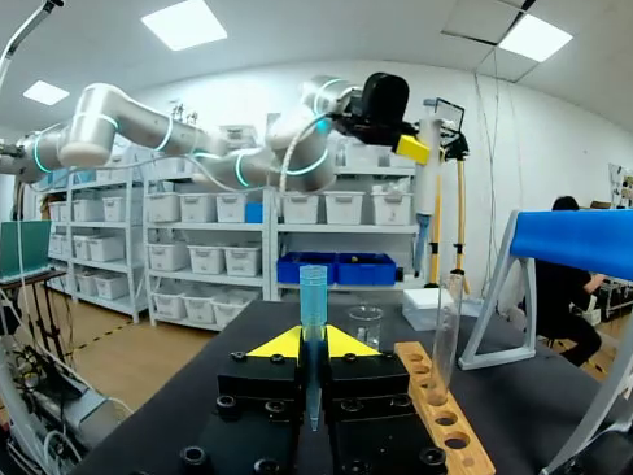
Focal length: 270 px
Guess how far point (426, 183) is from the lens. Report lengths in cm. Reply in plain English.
From where the picture was taken, point (426, 183) is about 31.0 centimetres away.

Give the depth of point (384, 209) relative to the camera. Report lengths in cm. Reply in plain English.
In this image, the depth of point (384, 209) is roughly 188.1 centimetres.

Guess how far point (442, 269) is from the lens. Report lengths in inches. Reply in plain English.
The distance from the camera to point (442, 269) is 91.6 inches.

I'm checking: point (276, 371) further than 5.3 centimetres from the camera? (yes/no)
Yes.

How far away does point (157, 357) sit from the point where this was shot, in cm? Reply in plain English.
From the viewpoint of this photo, point (157, 357) is 161.1 centimetres away.

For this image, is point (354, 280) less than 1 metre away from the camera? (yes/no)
No.

